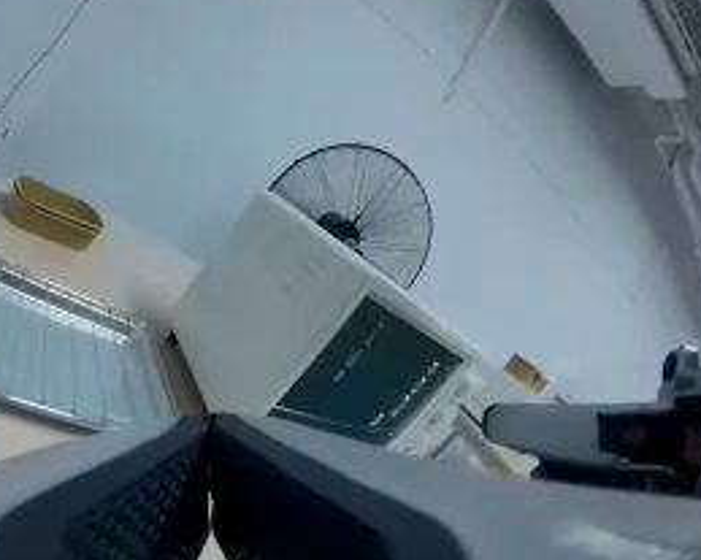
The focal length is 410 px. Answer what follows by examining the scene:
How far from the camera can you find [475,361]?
697 mm

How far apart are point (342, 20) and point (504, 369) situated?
73.73 inches

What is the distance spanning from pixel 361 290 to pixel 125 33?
176.2cm

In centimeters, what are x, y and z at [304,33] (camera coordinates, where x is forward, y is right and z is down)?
(177.6, -16.3, -118.6)

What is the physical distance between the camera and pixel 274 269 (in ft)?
1.628

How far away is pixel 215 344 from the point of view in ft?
1.664

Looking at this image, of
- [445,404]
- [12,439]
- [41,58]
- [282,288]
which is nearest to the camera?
[12,439]

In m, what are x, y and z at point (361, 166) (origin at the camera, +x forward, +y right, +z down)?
(1.630, 0.055, -0.449)

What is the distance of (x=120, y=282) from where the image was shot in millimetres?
614

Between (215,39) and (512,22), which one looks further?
(512,22)

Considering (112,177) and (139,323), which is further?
(112,177)

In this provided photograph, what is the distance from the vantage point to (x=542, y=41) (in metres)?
2.355

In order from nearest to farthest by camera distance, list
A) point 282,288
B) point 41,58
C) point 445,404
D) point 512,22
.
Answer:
point 282,288 < point 445,404 < point 41,58 < point 512,22

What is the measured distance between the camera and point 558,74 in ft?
8.131

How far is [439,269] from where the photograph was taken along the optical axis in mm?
2542

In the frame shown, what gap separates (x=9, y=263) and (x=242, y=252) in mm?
307

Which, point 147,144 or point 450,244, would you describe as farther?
point 450,244

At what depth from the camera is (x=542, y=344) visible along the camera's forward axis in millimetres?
3201

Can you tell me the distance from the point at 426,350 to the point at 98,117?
1659 mm

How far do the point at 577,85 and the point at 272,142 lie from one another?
2.134m

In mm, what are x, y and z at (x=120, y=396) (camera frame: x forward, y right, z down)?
(391, -237, 135)

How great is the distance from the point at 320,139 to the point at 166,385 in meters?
1.719

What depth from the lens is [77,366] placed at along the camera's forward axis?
0.371 metres
